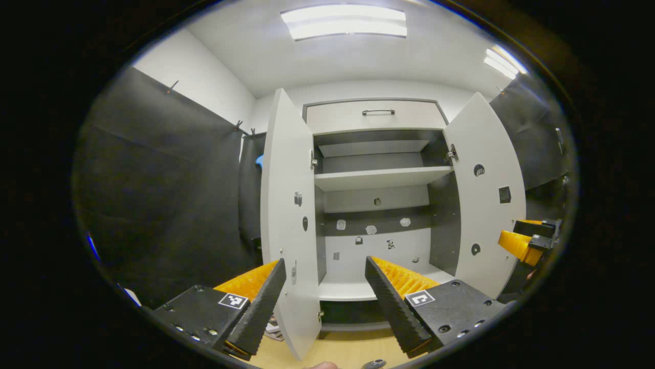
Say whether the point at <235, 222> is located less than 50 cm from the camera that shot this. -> no
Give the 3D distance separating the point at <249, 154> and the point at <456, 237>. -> about 124.0 cm
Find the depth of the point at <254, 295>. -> about 7.9 cm
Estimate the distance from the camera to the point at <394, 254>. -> about 62.0 cm
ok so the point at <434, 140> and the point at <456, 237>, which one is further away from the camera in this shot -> the point at <434, 140>
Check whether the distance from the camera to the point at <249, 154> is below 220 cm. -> yes
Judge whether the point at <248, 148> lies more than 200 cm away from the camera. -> no
